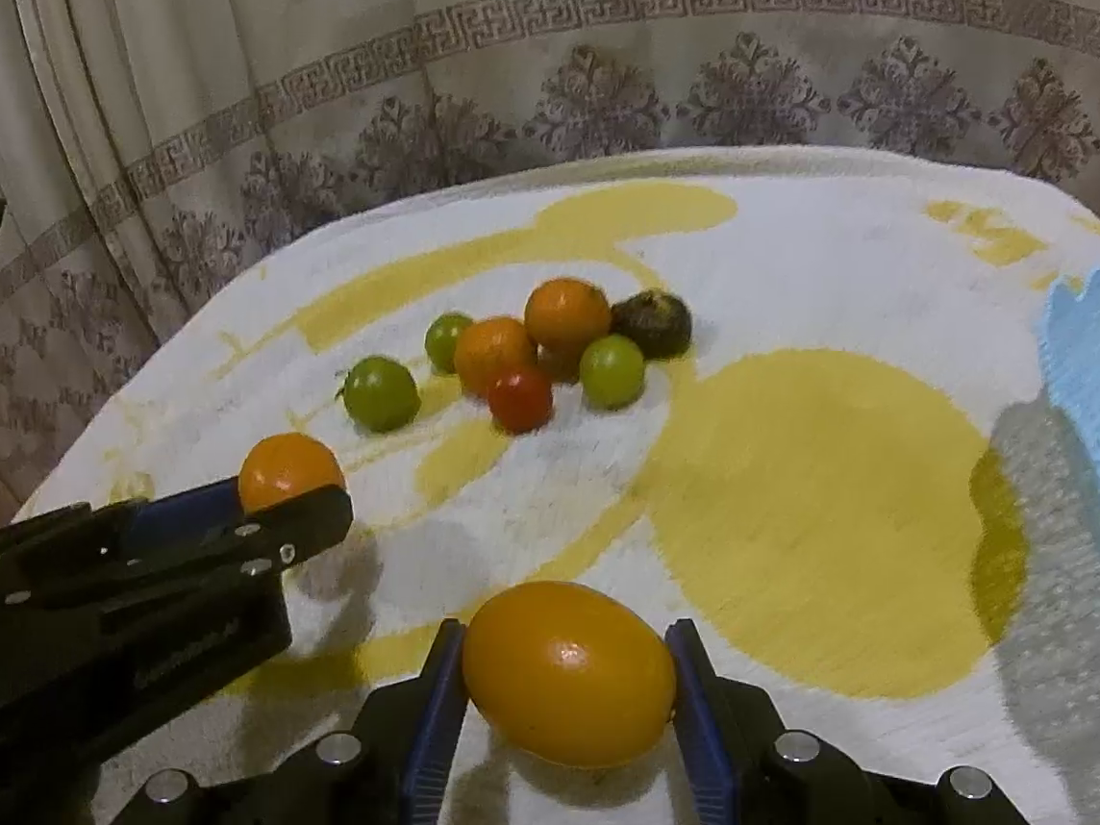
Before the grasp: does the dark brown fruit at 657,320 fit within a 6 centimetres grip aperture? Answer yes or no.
Yes.
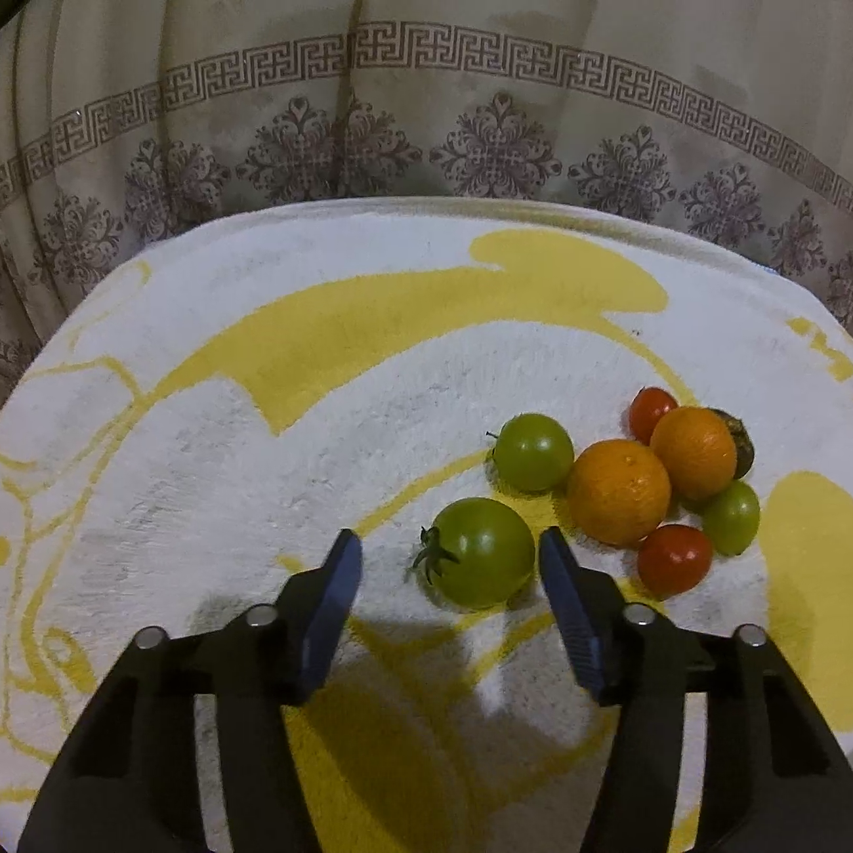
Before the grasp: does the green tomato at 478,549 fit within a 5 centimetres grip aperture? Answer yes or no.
Yes.
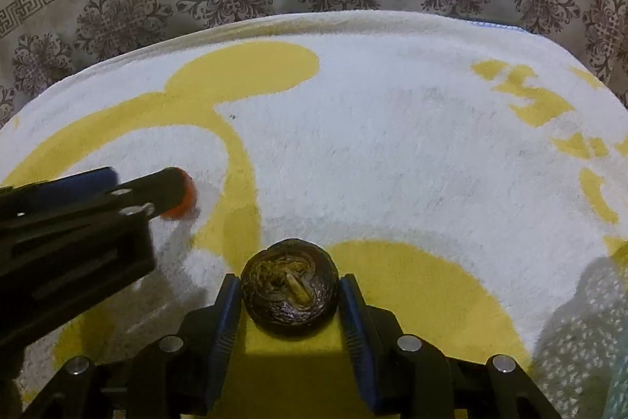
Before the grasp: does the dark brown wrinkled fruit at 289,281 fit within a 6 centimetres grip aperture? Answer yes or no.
Yes.
